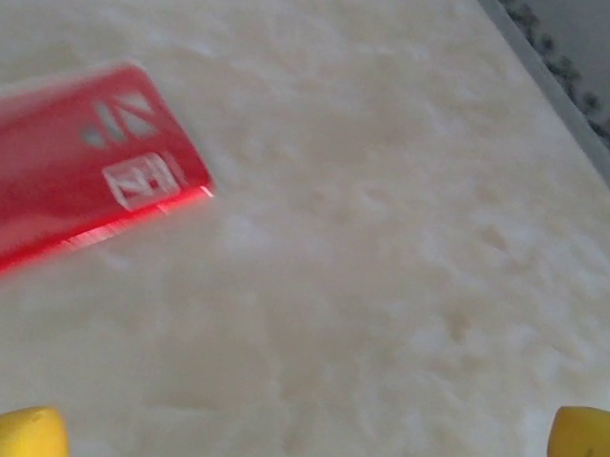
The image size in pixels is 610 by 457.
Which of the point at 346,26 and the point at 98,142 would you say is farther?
the point at 346,26

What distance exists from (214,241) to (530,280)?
13.5 cm

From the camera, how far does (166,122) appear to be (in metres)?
0.206

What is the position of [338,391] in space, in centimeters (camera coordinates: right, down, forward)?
(1.2, 5.7, 17.0)

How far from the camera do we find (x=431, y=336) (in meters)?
0.188

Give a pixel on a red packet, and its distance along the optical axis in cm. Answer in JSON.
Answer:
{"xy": [20, 192], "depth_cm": 17.9}

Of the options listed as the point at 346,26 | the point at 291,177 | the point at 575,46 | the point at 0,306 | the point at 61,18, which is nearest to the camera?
the point at 0,306

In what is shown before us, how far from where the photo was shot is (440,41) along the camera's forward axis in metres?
0.290

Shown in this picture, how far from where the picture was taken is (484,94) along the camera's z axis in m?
0.272

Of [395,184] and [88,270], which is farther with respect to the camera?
[395,184]

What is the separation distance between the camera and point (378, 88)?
0.258m

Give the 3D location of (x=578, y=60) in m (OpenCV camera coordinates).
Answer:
(0.188, -0.116, 0.339)

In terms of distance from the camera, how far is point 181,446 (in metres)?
0.151

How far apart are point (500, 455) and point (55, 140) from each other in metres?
0.203

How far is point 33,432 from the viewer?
81 mm

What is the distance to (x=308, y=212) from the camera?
0.208m

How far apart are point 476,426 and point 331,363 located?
56 millimetres

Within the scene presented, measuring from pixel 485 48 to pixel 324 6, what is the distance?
99 millimetres
